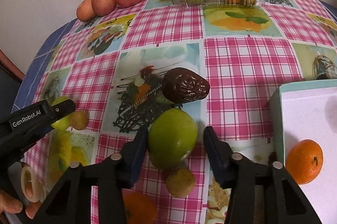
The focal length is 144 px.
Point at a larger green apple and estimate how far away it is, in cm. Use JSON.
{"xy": [173, 138], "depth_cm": 9.8}
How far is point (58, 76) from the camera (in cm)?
23.0
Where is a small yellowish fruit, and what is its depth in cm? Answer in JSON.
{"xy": [180, 182], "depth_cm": 9.2}
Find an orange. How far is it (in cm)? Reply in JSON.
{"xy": [140, 210], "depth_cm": 8.1}
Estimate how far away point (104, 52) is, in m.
0.211
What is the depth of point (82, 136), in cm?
15.2
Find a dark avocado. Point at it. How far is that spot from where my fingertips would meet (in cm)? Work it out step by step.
Where the fingertips would meet: pixel (176, 132), depth ≈ 12.9 cm
Dark avocado: pixel (187, 86), depth ≈ 12.3 cm
Ahead = object depth − fingertip depth = 12.3 − 12.9 = -0.6 cm
Right of the fingertips ≈ 1.0 cm
Down from the fingertips ≈ -4.2 cm
Distance = √(ahead² + right² + down²) = √((-0.6)² + 1.0² + (-4.2)²) = 4.4 cm
